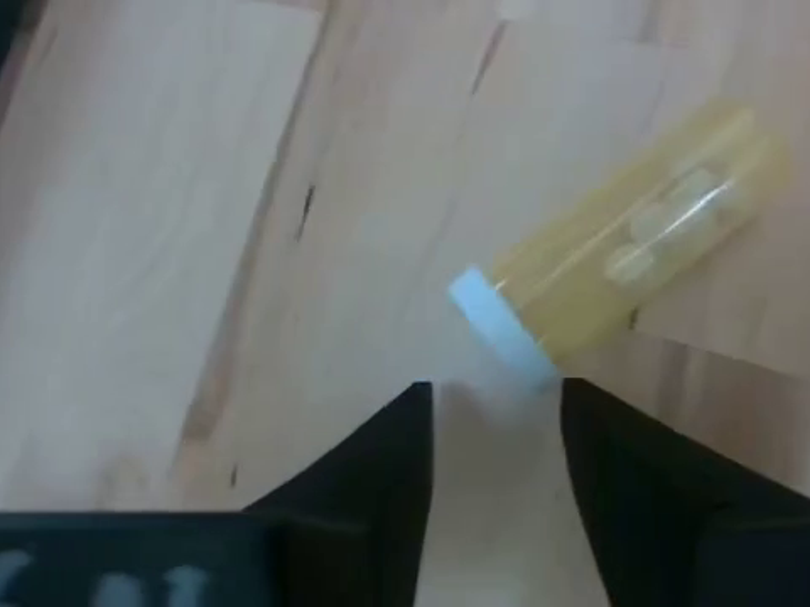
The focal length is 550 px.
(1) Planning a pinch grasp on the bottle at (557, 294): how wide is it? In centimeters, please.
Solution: 2.5 cm
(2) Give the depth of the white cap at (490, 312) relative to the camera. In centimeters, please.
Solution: 11.5 cm
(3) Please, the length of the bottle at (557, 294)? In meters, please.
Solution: 0.074 m
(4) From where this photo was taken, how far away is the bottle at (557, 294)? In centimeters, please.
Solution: 11.1 cm
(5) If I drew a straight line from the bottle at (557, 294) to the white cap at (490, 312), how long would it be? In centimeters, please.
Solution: 1.5 cm
